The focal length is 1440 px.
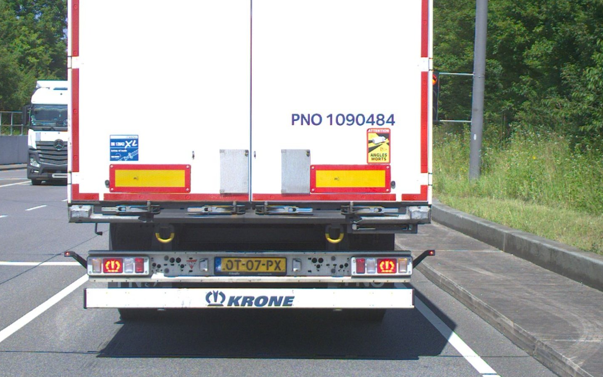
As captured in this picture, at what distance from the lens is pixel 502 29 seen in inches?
1548

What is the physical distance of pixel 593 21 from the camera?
102 ft

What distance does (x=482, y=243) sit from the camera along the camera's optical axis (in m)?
22.8

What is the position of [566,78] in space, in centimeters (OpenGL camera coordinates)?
(643, 263, -3500)

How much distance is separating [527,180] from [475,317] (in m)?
16.8

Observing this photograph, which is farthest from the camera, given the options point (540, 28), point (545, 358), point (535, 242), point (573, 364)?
point (540, 28)

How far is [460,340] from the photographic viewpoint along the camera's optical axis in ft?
39.2

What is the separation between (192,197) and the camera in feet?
33.0

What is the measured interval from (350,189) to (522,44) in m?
28.5

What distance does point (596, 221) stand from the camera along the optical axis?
22.4 m

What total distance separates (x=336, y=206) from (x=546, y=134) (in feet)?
76.7

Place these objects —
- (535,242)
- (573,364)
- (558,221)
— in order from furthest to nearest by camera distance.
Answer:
(558,221) > (535,242) > (573,364)

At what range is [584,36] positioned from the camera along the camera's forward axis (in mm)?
32579

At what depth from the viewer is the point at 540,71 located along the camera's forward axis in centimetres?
3864

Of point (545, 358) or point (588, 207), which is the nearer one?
point (545, 358)

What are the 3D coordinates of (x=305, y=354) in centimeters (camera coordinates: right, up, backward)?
(3, -123, -1073)

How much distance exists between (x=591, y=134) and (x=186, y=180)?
21.6 m

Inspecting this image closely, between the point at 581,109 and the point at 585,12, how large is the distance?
4807mm

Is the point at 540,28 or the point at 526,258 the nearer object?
the point at 526,258

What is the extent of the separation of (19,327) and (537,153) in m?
22.4

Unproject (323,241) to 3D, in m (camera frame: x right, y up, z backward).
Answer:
(0.18, -0.44, -12.00)

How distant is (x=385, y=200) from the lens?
10.0 m

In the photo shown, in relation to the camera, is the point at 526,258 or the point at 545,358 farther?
the point at 526,258
